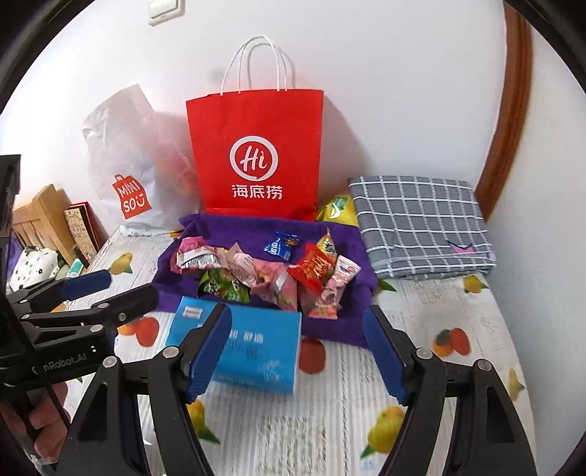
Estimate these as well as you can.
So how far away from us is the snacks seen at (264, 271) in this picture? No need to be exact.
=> 0.33 m
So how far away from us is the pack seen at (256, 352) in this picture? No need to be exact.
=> 0.21 m
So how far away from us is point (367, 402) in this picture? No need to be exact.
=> 0.22 m
